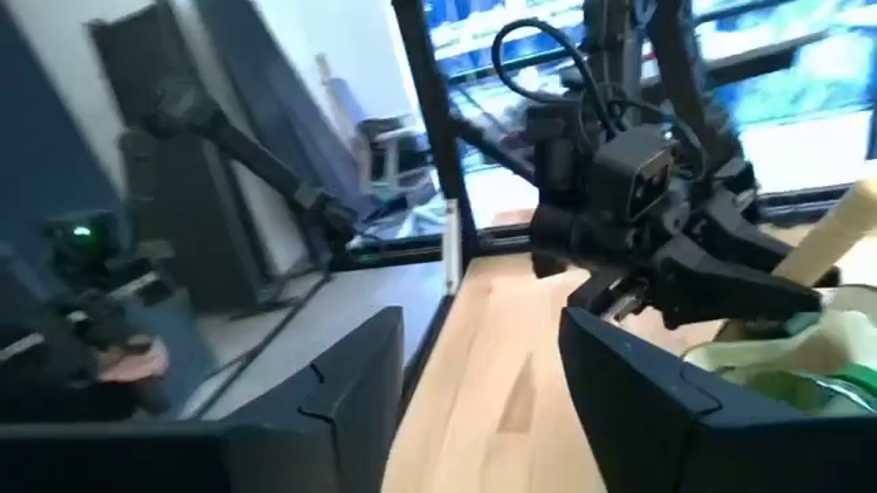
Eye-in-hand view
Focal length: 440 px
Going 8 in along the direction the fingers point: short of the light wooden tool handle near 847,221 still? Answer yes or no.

no

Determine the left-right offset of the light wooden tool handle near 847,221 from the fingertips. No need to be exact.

17 cm right

